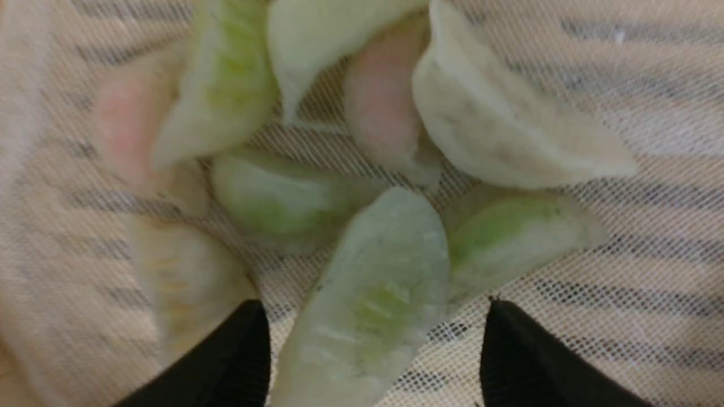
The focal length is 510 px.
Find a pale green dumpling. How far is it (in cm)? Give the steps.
Pixel: (222, 111)
Edge pixels: (184, 76), (275, 102)
Apparent span = √((275 − 184)² + (102 − 76)²) = 95 px
Physical span ≈ 1.9 cm
Depth = focal length × physical span / apparent span = 510 × 1.9 / 95 = 10.2 cm
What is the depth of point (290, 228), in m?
0.125
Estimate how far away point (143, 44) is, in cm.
13.2
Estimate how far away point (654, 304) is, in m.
0.131
